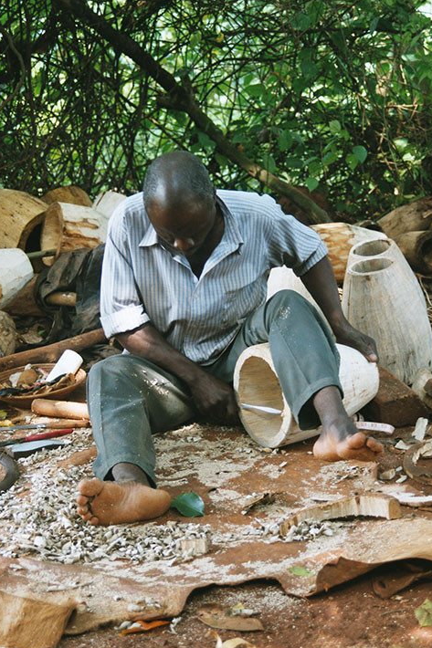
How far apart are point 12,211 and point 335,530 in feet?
11.1

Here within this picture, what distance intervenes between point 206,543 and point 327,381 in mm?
662

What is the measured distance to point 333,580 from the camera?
70.2 inches

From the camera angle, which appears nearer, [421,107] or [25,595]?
[25,595]

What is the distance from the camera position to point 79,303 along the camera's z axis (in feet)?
14.4

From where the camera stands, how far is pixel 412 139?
5168 mm

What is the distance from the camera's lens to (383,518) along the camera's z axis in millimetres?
2130

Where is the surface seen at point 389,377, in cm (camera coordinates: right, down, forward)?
(75, 23, 329)

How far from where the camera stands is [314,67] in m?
4.72

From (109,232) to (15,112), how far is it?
272 centimetres

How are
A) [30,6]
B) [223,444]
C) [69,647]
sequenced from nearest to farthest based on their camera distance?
[69,647], [223,444], [30,6]

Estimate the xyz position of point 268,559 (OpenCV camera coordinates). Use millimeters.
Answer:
(141, 629, 2015)

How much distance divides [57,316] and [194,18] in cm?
225

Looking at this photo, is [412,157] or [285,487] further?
[412,157]

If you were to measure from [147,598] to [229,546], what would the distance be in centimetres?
38

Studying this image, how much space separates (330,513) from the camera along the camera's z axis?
7.19ft

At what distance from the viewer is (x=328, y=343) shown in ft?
8.77

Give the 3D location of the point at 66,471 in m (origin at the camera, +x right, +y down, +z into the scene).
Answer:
(-0.54, 0.53, 2.73)

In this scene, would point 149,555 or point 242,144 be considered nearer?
point 149,555

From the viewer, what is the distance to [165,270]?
9.38 feet

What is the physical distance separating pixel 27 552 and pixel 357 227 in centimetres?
294

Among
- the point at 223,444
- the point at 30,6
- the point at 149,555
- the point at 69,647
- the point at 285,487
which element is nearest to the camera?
the point at 69,647

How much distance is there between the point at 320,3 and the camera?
15.0 feet
